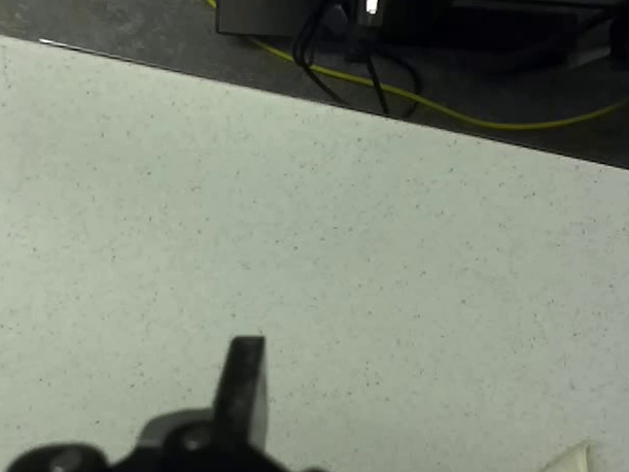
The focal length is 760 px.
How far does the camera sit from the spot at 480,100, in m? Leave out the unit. 1.366
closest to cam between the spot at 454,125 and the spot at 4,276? spot at 4,276
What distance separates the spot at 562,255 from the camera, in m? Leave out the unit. 0.525
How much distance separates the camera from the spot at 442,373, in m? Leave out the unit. 0.534
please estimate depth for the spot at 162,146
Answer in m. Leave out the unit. 0.525
